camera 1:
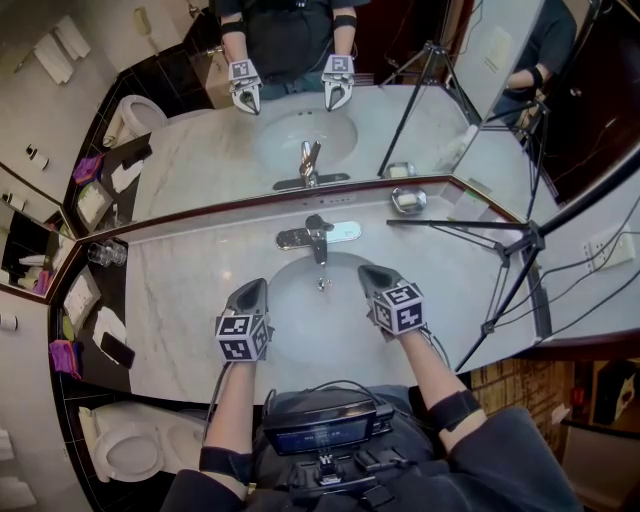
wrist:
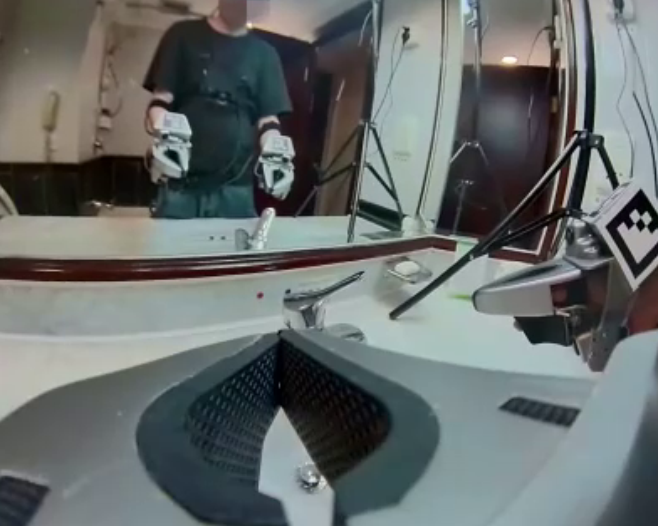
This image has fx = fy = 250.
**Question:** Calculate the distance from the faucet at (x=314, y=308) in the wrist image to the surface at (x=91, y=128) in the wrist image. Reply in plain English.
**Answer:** The vector from the faucet at (x=314, y=308) in the wrist image to the surface at (x=91, y=128) in the wrist image has a length of 202.7 centimeters.

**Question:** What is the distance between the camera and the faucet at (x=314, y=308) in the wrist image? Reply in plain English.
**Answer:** The depth of the faucet at (x=314, y=308) in the wrist image is 34.3 centimeters.

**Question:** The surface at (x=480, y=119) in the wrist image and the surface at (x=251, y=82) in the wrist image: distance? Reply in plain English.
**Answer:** The surface at (x=480, y=119) in the wrist image and the surface at (x=251, y=82) in the wrist image are 84.5 centimeters apart.

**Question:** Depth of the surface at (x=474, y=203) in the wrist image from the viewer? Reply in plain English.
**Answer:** The surface at (x=474, y=203) in the wrist image lies at roughly 86.0 centimeters from the camera.

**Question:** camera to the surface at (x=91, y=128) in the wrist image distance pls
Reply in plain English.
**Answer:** The camera is separated from the surface at (x=91, y=128) in the wrist image by 110.5 centimeters.

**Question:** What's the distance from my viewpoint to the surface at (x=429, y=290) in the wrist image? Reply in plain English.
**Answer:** Relative to the camera, the surface at (x=429, y=290) in the wrist image sits at a depth of 49.9 centimeters.

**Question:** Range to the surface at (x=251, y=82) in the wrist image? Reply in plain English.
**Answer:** Along the camera's viewing axis, the surface at (x=251, y=82) in the wrist image is 71.7 centimeters out.

